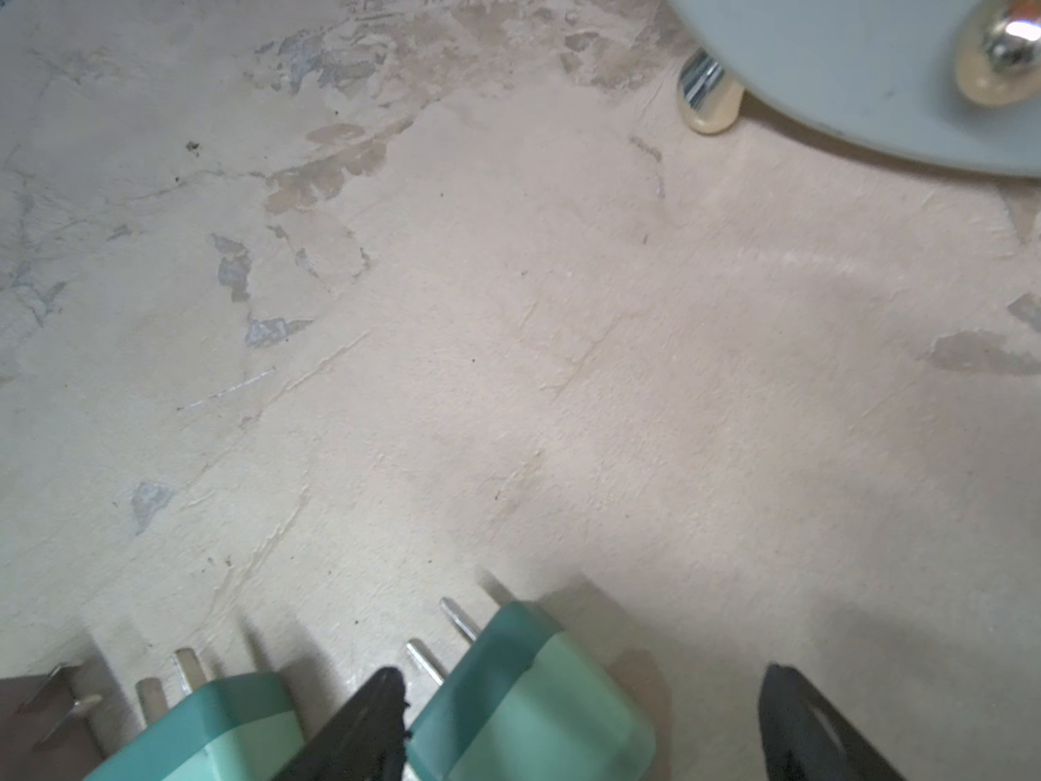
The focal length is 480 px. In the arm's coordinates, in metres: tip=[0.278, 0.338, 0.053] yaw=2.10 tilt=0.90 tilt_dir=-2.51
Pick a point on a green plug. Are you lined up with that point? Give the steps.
Green plug: at (530, 734)
Spot straight below the gripper: (592, 696)
Error right in the image: about -0.013 m
Error up in the image: about -0.006 m
Image right, in the arm's axes = (cos(yaw), sin(yaw)) = (cos(2.10), sin(2.10)) = (-0.505, 0.863)
Image up, in the arm's axes = (-sin(yaw), cos(yaw)) = (-0.863, -0.505)
Move = error right * image right + error up * image up = -0.013 * (-0.505, 0.863) + (-0.006) * (-0.863, -0.505) = (0.012, -0.008) m
Target = tip + move = (0.278, 0.338) + (0.012, -0.008) = (0.290, 0.330) m
Distance to move = sqrt(0.012^2 + (-0.008)^2) = 0.014 m
Lined up (within 0.02 m)? 0.014 < 0.02, so yes
